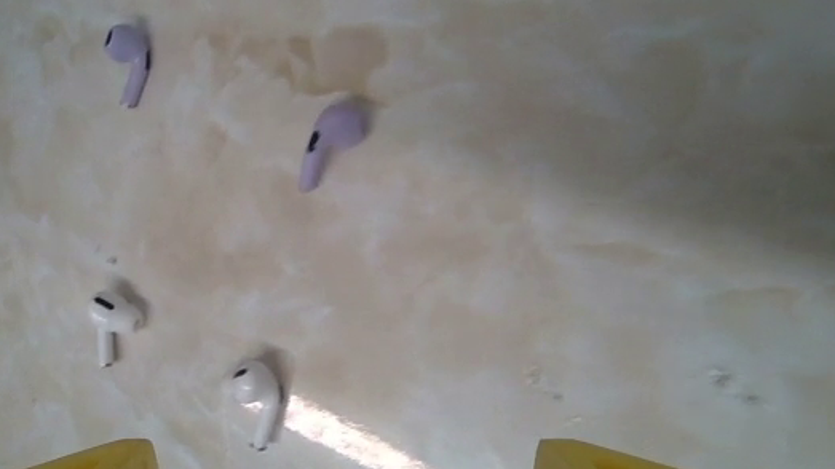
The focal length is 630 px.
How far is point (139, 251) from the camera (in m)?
0.26
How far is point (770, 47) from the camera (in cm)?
17.2
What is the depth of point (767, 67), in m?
0.17
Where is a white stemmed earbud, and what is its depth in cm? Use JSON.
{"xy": [112, 313], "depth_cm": 25.4}
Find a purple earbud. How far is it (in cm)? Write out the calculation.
Pixel: (344, 123)
Edges: (301, 166), (365, 103)
Apparent size = √((365 − 301)² + (166 − 103)²) = 90 px
Physical size ≈ 3.2 cm
Depth = focal length × physical size ÷ apparent size = 630 × 3.2 ÷ 90 = 22.4 cm
